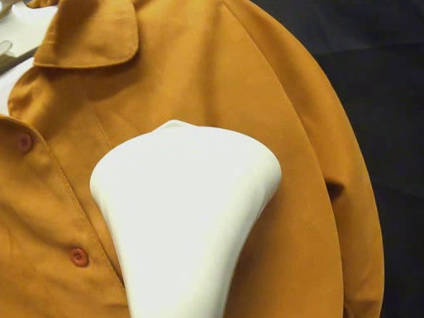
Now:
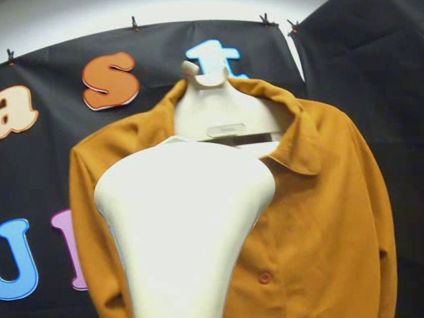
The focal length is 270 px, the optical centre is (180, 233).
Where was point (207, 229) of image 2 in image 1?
moved
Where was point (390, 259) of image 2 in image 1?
[360, 205]
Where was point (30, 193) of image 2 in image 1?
out of view
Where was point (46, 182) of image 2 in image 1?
out of view
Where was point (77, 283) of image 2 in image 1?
hidden
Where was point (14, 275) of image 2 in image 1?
out of view
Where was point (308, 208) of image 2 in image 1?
[126, 124]
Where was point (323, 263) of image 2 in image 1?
hidden
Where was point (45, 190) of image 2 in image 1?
out of view
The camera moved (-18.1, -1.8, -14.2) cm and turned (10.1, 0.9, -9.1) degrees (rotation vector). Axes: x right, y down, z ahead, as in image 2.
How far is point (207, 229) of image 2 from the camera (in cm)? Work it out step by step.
Same point in image 1: it moved, so can't triangulate
Depth ≈ 11.4 cm
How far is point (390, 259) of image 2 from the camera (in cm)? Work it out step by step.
Same point in image 1: (360, 205)
Lens distortion: too large to triangulate
Depth ≈ 30.7 cm
